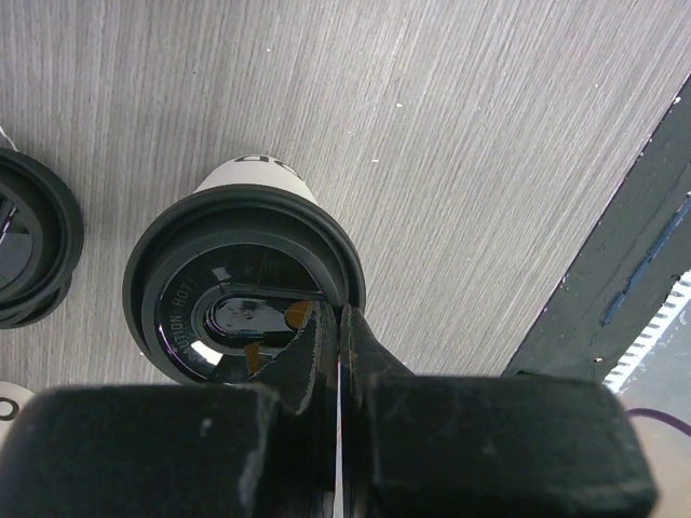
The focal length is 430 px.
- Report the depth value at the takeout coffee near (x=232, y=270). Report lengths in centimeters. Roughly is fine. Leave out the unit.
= 14
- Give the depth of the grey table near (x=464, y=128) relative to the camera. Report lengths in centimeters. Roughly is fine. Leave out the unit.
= 26
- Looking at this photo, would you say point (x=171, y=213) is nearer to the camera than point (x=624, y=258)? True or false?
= True
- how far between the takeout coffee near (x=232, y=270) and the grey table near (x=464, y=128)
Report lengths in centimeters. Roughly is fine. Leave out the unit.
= 18
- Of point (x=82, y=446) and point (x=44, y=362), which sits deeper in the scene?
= point (x=44, y=362)
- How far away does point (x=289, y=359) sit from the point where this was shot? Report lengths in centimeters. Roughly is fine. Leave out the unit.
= 9
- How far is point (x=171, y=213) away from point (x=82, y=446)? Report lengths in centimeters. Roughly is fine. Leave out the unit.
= 12
